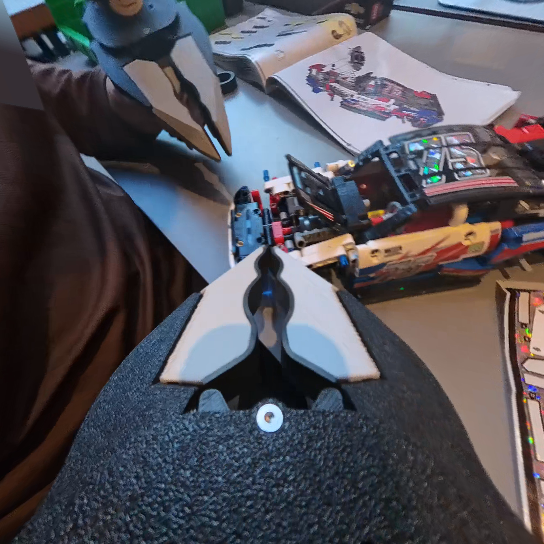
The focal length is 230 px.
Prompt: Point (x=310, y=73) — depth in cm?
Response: I'd say 32.5 cm.

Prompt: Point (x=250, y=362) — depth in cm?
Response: I'd say 7.0 cm.

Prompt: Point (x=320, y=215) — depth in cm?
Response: I'd say 15.3 cm.

